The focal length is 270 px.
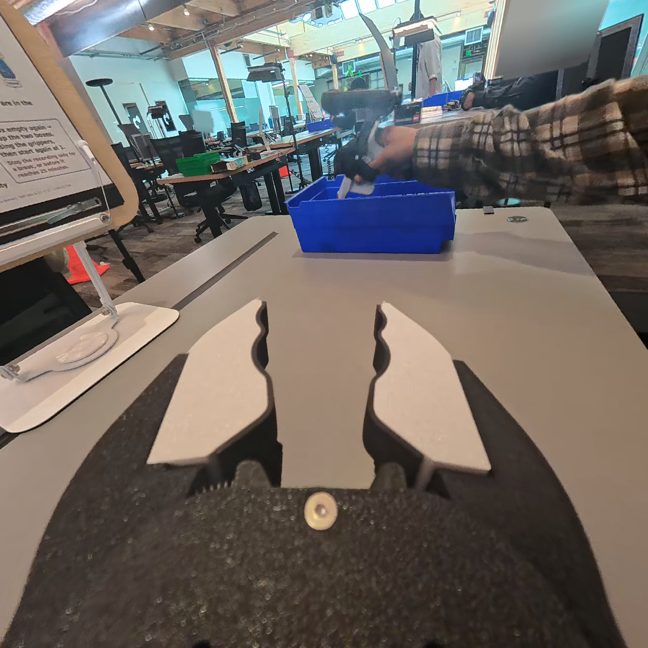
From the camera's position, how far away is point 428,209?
0.424 meters

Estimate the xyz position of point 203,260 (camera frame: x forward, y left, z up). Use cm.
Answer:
(61.0, 27.1, 14.2)

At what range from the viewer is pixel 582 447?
200 millimetres

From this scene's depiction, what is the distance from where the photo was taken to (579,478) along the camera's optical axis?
0.607 feet

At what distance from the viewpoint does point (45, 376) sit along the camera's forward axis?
0.354m

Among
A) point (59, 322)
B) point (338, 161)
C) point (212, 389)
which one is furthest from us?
point (59, 322)

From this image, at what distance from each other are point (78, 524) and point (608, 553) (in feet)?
0.820

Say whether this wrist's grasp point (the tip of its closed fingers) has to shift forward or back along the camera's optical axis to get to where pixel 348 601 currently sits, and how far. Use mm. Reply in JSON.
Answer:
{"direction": "back", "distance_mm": 104}

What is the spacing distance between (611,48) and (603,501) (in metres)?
1.796

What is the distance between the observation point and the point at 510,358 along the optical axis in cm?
27.4

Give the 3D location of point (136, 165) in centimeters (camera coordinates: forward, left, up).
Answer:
(401.9, 277.6, 233.7)

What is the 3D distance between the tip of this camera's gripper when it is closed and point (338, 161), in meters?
0.438

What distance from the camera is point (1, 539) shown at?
20.8cm

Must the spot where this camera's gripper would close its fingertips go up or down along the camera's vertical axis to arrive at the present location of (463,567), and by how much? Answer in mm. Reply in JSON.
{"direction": "down", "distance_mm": 48}

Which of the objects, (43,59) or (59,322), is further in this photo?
(59,322)

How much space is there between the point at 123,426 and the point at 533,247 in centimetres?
56.3

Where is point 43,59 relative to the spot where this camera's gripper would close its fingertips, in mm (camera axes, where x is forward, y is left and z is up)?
(162, 315, 287)

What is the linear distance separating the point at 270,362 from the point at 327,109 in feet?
1.411

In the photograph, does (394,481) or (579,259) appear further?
(579,259)

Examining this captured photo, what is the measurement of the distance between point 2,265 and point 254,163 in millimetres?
2446

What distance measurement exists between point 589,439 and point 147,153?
5.147 meters

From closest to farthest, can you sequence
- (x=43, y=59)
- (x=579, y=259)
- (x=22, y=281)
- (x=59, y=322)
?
(x=43, y=59)
(x=579, y=259)
(x=22, y=281)
(x=59, y=322)

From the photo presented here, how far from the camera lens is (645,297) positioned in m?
0.374

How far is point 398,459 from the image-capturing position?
2.68 inches

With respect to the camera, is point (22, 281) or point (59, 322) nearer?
point (22, 281)

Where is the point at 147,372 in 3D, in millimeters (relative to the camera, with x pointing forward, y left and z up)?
(338, 219, -60)

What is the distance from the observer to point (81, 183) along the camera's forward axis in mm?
333
